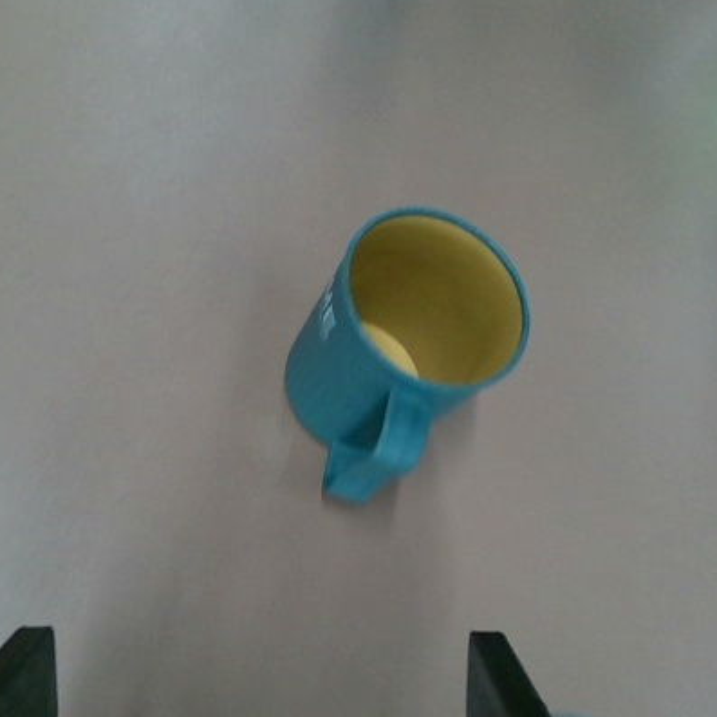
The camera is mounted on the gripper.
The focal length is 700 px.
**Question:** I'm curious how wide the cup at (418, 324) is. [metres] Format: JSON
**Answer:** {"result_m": 0.065}

